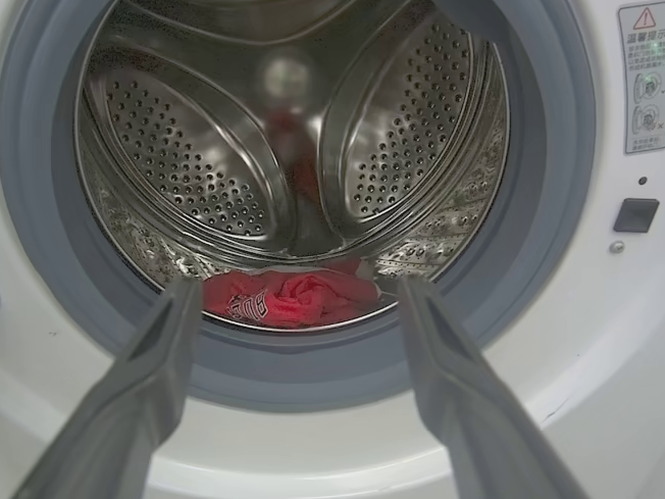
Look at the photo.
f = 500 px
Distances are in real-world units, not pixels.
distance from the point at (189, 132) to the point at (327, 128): 185 millimeters
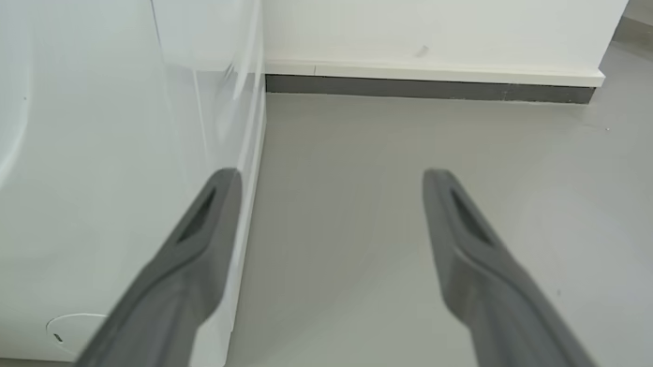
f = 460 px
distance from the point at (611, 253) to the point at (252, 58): 603 millimeters
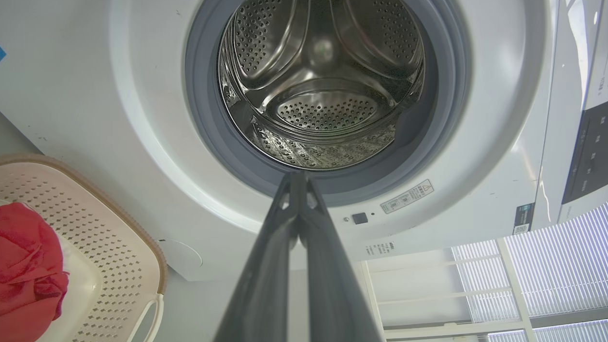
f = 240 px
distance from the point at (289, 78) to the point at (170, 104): 413 millimeters
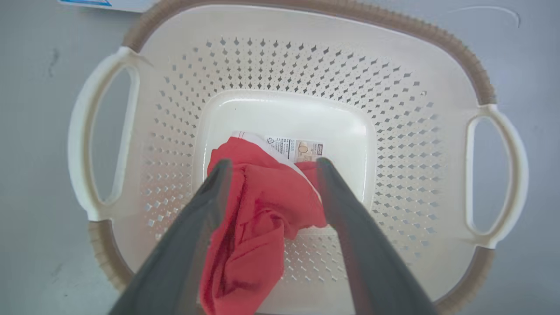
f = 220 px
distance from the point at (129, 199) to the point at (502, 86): 558 millimeters
